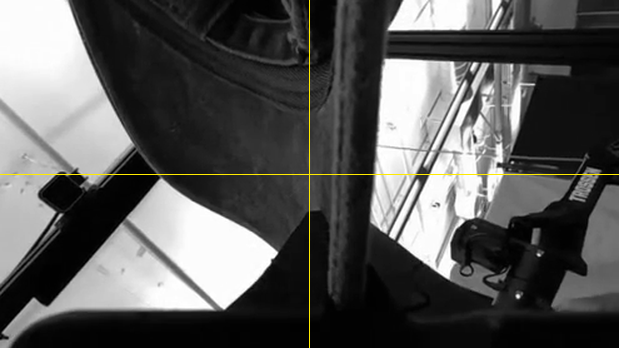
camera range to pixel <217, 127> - 0.159 metres.
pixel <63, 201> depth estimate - 0.600 metres.
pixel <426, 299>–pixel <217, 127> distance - 0.117 metres.
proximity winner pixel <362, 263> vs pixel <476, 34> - Pixel <362, 263>.
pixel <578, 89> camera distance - 2.786 metres.
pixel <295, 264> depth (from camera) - 0.073 metres.
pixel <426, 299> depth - 0.062 metres.
